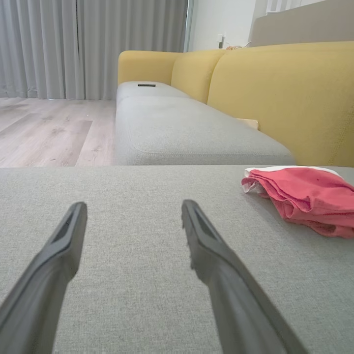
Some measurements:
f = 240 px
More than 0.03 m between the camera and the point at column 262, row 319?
yes

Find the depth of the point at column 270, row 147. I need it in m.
0.85 m

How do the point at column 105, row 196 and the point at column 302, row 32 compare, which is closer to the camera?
the point at column 105, row 196

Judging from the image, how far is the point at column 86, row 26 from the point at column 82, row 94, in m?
0.91 m

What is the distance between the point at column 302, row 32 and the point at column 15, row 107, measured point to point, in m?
2.91 m

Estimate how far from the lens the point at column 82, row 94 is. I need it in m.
3.56 m

